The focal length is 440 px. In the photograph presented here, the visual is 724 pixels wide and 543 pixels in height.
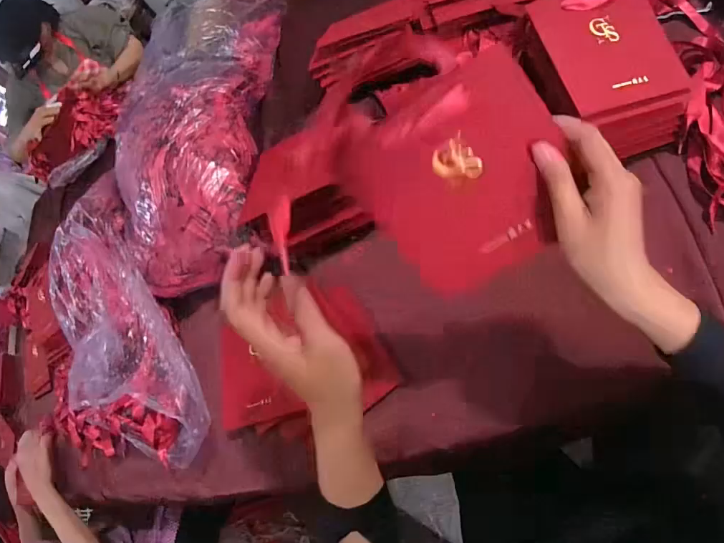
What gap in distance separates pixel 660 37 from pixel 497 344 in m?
0.383

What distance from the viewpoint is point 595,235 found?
24.6 cm

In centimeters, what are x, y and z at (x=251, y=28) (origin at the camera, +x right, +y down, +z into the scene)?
(-21.7, -42.3, 67.8)

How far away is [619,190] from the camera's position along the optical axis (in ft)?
0.779

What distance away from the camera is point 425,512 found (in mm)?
1049

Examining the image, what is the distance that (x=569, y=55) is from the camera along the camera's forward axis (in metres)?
0.363

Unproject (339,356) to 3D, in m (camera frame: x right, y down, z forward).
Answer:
(-0.016, 0.057, 0.293)

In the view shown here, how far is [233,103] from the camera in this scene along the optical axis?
2.011ft

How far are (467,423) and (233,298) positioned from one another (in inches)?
10.53

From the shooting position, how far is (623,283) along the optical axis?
246 mm

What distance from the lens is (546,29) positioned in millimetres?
371

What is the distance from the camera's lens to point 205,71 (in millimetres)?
613

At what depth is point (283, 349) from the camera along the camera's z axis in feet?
0.959

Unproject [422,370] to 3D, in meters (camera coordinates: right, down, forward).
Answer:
(0.060, 0.101, 0.438)
